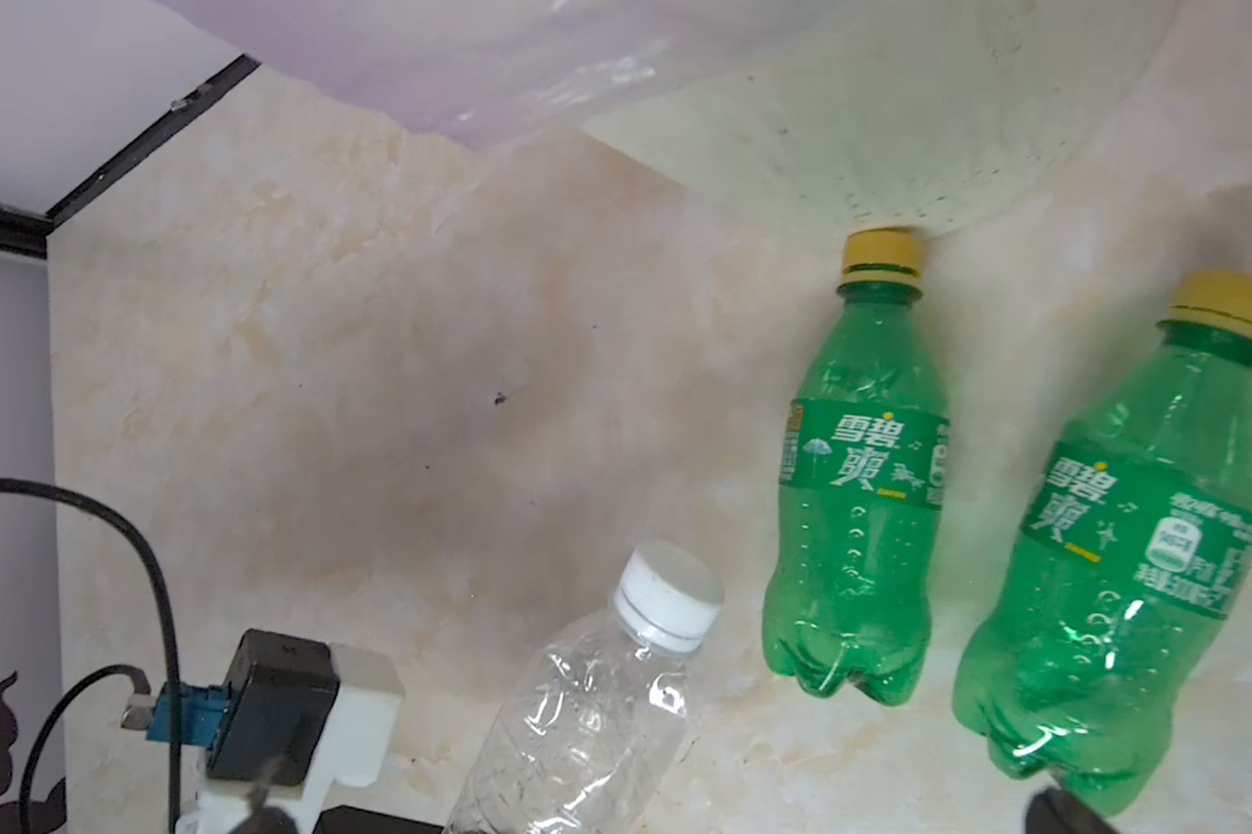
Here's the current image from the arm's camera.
<question>For moving the yellow cap at [1231, 301] to the white cap at [665, 604], state the direction in the image: up or down.</question>
<answer>down</answer>
<question>In the photo, is the white cap at [665, 604] further right or further left than the green label at [856, 448]?</question>
<answer>left</answer>
<question>Toward which side of the frame must the white cap at [665, 604] be moved to get to the yellow cap at [1231, 301]? Say left or right.</question>
<answer>right</answer>
<question>Looking from the green label at [856, 448] in the image, is the yellow cap at [1231, 301] up or down?</question>
<answer>up</answer>
